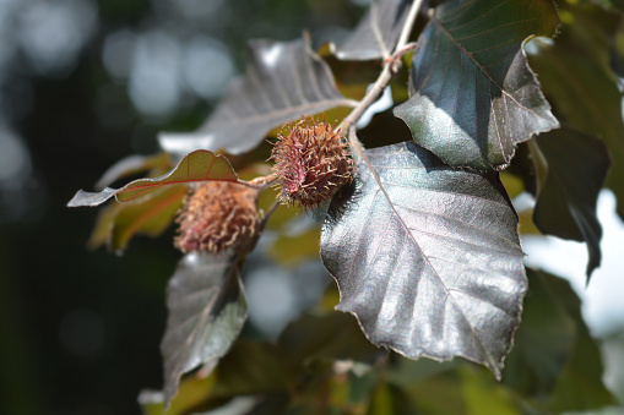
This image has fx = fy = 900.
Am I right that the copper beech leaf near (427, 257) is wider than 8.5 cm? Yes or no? No
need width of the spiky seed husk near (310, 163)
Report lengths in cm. 2.3 cm
